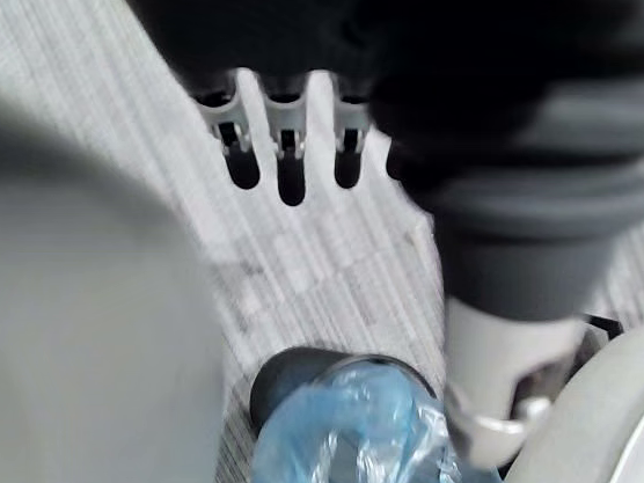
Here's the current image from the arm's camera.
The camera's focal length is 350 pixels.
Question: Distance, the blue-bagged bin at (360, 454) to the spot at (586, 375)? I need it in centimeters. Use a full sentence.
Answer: The vector from the blue-bagged bin at (360, 454) to the spot at (586, 375) has a length of 57 cm.

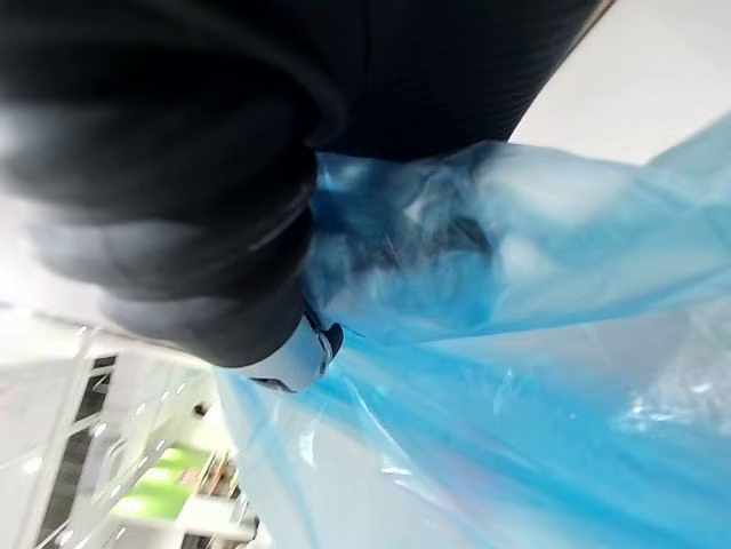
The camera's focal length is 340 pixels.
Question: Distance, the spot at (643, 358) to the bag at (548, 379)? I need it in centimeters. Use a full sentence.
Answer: The vector from the spot at (643, 358) to the bag at (548, 379) has a length of 4 cm.

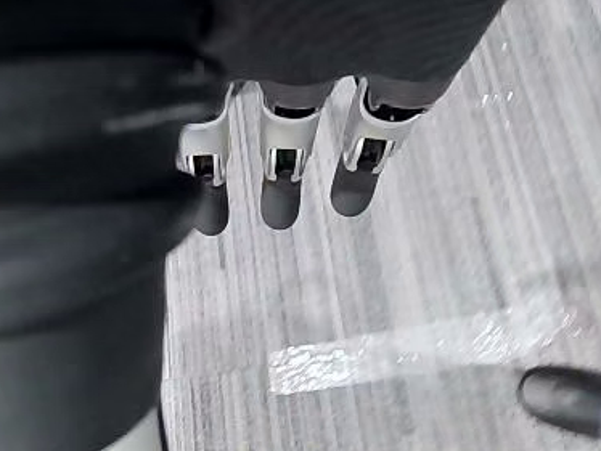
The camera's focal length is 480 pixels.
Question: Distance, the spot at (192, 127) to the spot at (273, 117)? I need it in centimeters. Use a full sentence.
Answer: The vector from the spot at (192, 127) to the spot at (273, 117) has a length of 2 cm.

